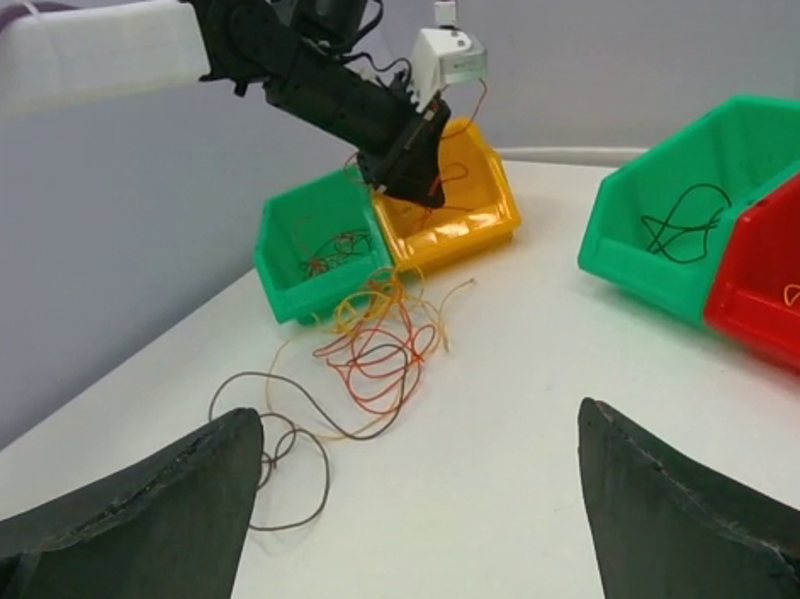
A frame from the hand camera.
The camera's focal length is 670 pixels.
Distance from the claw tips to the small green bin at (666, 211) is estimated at 42.2 centimetres.
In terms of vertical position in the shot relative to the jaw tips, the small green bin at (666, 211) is further up.
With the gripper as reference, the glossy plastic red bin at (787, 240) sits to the right.
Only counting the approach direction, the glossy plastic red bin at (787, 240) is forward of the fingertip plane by 22.2 centimetres.
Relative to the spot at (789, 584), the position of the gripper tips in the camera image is higher.
